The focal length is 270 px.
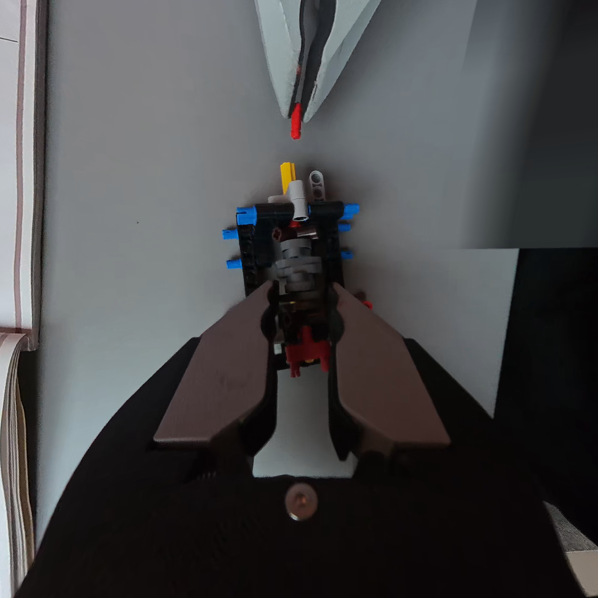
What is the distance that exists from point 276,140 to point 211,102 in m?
0.038

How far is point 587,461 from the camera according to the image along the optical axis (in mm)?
193

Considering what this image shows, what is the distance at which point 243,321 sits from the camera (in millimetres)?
102

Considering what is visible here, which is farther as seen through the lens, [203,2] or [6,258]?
[203,2]

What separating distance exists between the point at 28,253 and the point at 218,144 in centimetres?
10.5

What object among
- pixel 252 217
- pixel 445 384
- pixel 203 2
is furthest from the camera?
pixel 203 2

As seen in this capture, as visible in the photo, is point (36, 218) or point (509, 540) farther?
point (36, 218)

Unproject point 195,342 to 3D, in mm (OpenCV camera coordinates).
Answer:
(-35, 15, 93)

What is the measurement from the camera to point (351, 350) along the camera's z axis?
8.8cm

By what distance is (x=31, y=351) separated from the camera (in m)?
0.136

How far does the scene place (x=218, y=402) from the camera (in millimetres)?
72

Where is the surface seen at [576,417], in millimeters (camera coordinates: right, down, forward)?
(204, 87, 195)

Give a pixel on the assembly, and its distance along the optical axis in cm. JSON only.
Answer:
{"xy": [296, 255], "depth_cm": 13.3}

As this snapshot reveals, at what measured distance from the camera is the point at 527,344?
215 millimetres

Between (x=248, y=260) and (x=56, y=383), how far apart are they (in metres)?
0.113

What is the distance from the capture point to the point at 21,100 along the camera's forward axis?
131 millimetres

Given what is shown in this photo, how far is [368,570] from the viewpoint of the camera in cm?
4.0

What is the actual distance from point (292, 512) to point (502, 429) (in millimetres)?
271
